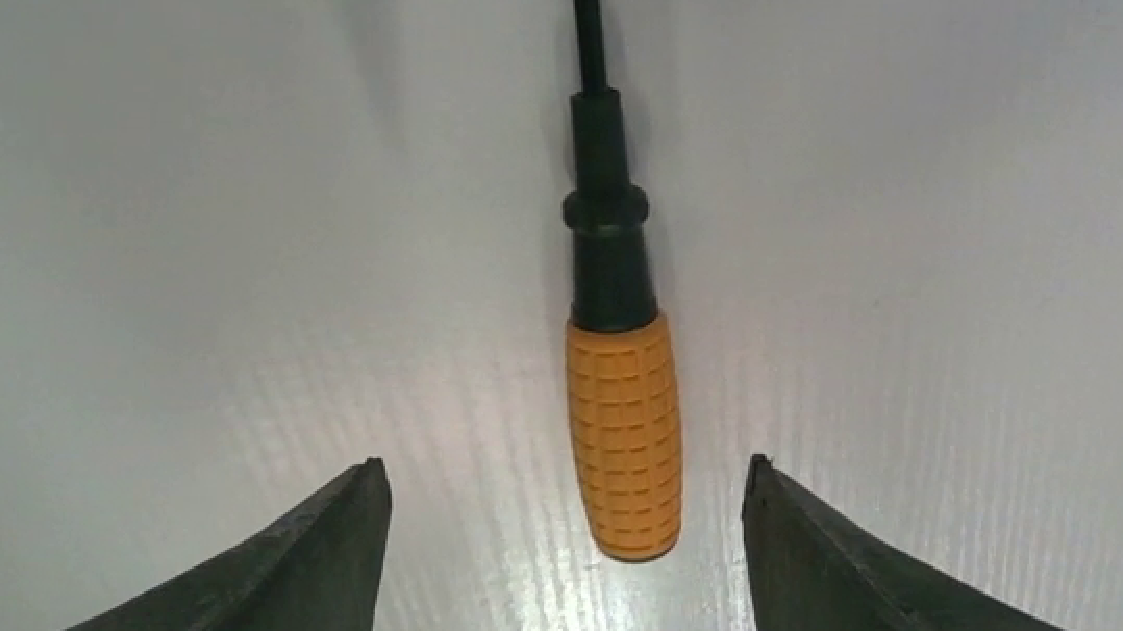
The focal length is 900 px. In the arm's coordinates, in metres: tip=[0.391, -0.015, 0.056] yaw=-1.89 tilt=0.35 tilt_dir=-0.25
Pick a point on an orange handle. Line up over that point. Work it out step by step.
Orange handle: at (619, 363)
Going straight down, the gripper lands at: (569, 392)
Gap right in the picture ≈ 0.009 m
Gap up in the picture ≈ 0.007 m
Picture right, in the arm's axes = (cos(yaw), sin(yaw)) = (cos(-1.89), sin(-1.89)) = (-0.314, -0.949)
Picture up, in the arm's axes = (-sin(yaw), cos(yaw)) = (0.949, -0.314)
Move = gap right × picture right + gap up × picture up = 0.009 × (-0.314, -0.949) + 0.007 × (0.949, -0.314) = (0.004, -0.011) m
Target = tip + move = (0.391, -0.015) + (0.004, -0.011) = (0.395, -0.026) m
Distance to move = √(0.004² + (-0.011)²) = 0.012 m
Already lined up (within 0.02 m)? 0.012 < 0.02, so yes
